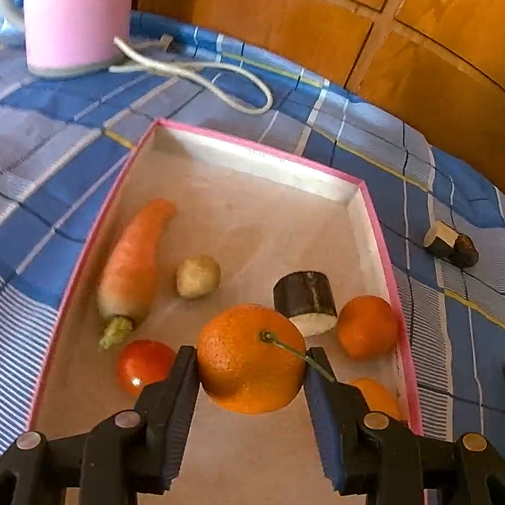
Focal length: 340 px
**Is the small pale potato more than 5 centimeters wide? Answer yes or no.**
No

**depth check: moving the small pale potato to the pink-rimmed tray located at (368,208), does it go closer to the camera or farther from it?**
Farther

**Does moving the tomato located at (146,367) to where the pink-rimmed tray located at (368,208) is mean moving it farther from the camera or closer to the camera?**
Farther

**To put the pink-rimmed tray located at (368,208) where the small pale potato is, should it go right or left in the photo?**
Left

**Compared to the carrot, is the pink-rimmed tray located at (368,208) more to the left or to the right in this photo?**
Right

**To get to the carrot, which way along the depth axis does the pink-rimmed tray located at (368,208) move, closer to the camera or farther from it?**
Closer

